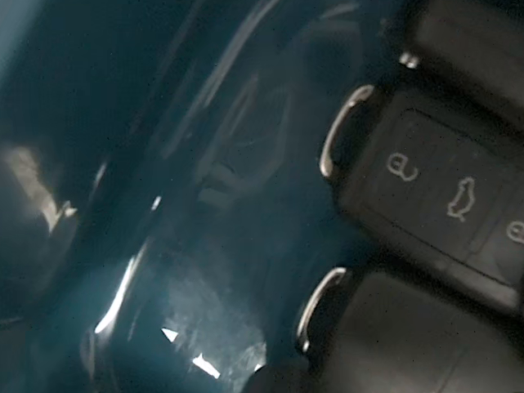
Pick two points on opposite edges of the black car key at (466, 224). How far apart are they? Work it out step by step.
Actual size ≈ 2.8 cm
Opposite edges: (435, 275), (517, 141)
Size in pixels = √((517 − 435)² + (275 − 141)²) = 157 px
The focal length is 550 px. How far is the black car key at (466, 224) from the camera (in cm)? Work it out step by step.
Depth = focal length × actual size ÷ size in pixels = 550 × 2.8 ÷ 157 = 9.8 cm
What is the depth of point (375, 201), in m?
0.10
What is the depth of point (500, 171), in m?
0.10
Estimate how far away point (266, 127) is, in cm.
12.2
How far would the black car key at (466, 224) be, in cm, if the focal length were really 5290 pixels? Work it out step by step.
Depth = focal length × actual size ÷ size in pixels = 5290 × 2.8 ÷ 157 = 94.3 cm
